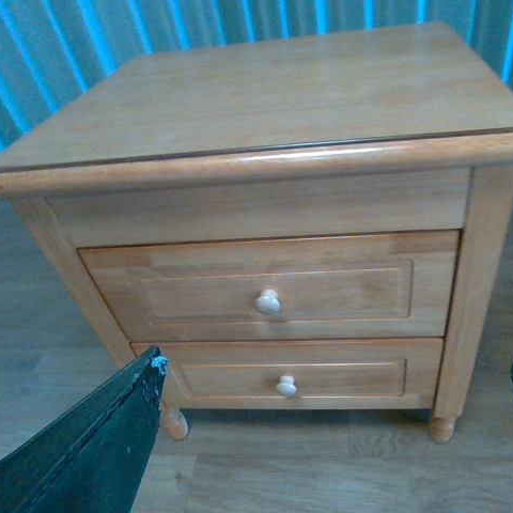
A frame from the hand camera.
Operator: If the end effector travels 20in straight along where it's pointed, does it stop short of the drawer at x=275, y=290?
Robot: Nope.
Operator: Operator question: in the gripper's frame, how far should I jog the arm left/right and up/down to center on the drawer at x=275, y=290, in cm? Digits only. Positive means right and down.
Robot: -3, 18
